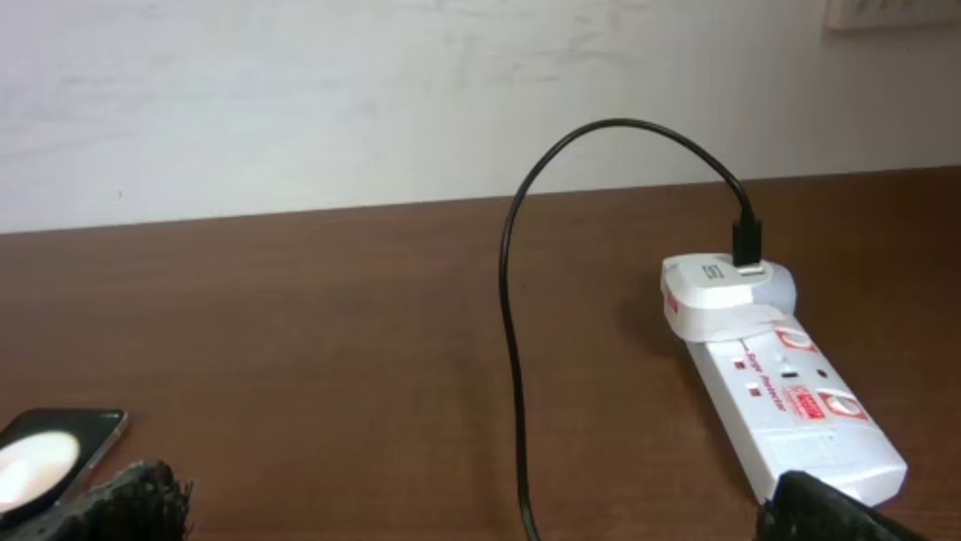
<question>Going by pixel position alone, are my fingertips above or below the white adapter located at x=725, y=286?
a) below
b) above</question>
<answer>a</answer>
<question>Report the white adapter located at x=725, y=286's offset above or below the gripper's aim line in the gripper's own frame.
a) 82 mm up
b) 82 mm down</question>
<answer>b</answer>
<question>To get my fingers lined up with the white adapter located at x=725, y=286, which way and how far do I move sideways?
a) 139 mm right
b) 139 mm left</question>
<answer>a</answer>
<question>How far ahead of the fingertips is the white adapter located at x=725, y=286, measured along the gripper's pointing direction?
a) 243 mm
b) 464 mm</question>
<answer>a</answer>
